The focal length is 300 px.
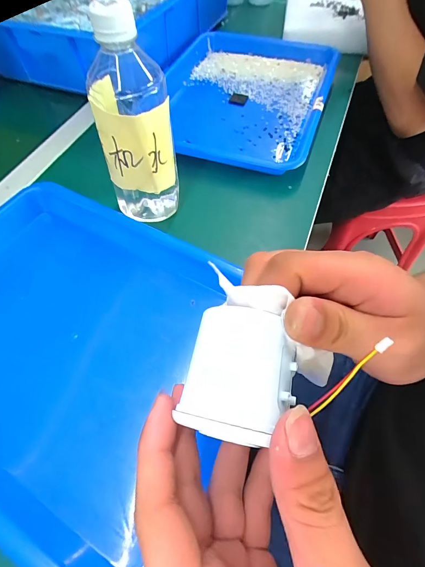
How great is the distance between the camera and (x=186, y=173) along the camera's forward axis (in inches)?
15.05

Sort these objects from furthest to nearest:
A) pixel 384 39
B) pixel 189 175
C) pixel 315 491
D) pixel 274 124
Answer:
pixel 384 39 → pixel 274 124 → pixel 189 175 → pixel 315 491

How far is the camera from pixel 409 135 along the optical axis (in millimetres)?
500

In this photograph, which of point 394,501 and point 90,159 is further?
point 90,159

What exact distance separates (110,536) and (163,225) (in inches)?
10.92

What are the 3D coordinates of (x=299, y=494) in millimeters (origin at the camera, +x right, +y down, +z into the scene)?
(31, 76, 110)

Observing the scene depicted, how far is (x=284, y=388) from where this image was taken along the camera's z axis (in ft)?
0.454

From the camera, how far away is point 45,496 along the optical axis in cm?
20.2

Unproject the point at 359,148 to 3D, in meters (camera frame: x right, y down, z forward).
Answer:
(0.299, -0.275, 0.633)

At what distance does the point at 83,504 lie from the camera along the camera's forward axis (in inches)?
8.03

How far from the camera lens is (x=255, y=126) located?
0.439m

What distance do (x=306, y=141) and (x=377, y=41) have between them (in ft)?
1.790

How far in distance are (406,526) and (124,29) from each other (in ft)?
1.314

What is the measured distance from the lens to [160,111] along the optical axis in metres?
0.257

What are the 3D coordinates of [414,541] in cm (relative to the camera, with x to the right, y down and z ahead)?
(13.5, 17.2, 20.5)

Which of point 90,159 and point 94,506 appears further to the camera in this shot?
point 90,159

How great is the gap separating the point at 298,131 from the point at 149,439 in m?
0.445

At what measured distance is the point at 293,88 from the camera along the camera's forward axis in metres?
0.492

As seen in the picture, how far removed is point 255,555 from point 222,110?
49.9cm

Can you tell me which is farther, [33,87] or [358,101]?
[358,101]

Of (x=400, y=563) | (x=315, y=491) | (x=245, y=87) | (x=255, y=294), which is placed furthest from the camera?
(x=245, y=87)

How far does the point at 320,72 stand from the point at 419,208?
1.489 ft

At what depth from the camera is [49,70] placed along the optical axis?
1.564ft
